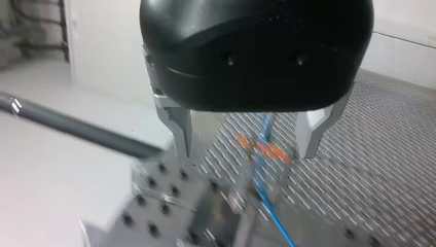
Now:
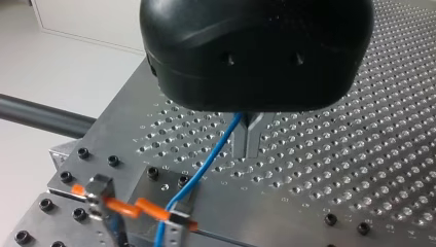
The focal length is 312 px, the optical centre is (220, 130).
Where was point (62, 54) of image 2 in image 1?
[90, 105]
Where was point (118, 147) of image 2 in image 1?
[182, 164]
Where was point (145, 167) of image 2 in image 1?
[205, 182]
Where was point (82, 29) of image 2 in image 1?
[112, 85]
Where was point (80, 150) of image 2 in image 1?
[159, 165]
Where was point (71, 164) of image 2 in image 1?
[152, 174]
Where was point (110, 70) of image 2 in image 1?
[132, 123]
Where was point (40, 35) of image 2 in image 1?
[72, 88]
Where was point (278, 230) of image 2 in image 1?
[306, 234]
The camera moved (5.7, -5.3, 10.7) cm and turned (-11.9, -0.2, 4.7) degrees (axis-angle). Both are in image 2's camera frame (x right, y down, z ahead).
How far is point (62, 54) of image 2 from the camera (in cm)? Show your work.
Match in image 1: (90, 105)
Lens distortion: small
Corrected for the turn = (90, 105) rotated by (11.9, 0.2, -4.7) degrees = (82, 49)
Disparity in x = 82 - 62 = 20 px
Pixels from centre = 82 - 220 = -138 px
Depth = (focal length × move right - pixels from centre × move ahead) / disparity = (312 × 5.7 - (-138) × 10.7) / 20 = (1778.4 - (-1476.6)) / 20 = 3255 / 20 = 162.8 cm
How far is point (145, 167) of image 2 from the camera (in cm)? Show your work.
Match in image 1: (205, 182)
Lens distortion: small
Corrected for the turn = (205, 182) rotated by (11.9, 0.2, -4.7) degrees = (208, 118)
Disparity in x = 208 - 145 = 63 px
Pixels from centre = 208 - 220 = -12 px
Depth = (focal length × move right - pixels from centre × move ahead) / disparity = (312 × 5.7 - (-12) × 10.7) / 63 = (1778.4 - (-128.4)) / 63 = 1906.8 / 63 = 30.3 cm
